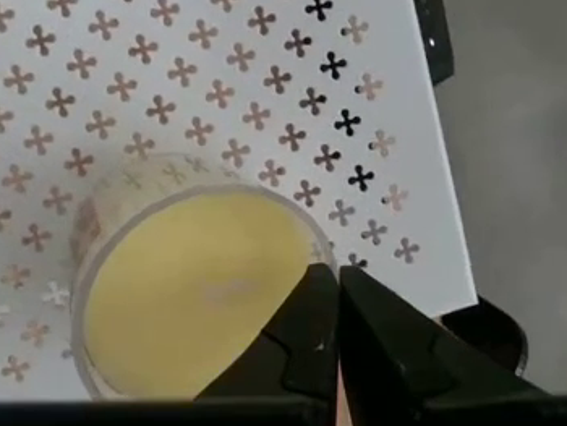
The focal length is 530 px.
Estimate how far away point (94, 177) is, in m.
0.132
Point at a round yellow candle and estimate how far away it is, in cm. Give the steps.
Pixel: (198, 276)
Edges: (112, 384), (260, 196)
Span in the image = sqrt((260 - 112)**2 + (384 - 196)**2) = 239 px
True span ~ 5.4 cm
Depth = focal length * true span / span in the image = 530 * 5.4 / 239 = 12.0 cm
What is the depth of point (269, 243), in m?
0.120
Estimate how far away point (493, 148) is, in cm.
124.3
